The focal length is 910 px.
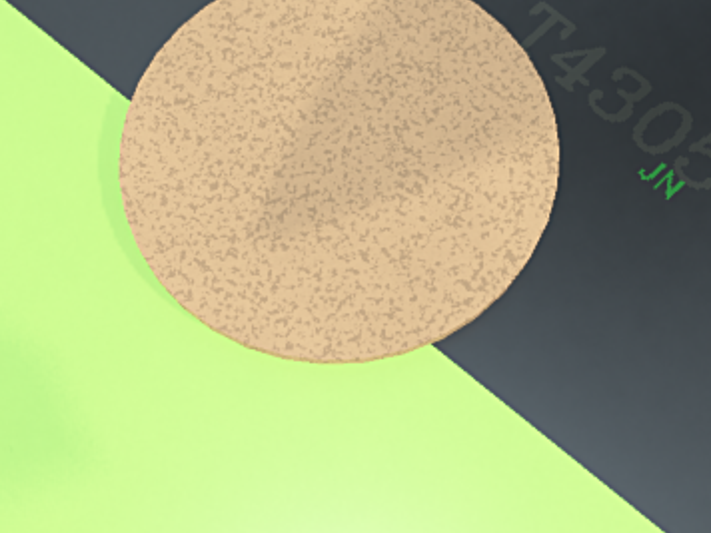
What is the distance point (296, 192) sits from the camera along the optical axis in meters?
0.201

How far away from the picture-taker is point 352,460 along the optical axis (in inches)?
7.31

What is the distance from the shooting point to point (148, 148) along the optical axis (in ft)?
0.669

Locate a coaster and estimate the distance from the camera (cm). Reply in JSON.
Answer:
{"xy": [338, 164], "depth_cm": 20.4}

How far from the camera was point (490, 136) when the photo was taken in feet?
0.679

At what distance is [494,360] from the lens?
19.5 centimetres

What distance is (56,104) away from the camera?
212 millimetres

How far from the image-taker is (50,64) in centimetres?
21.6
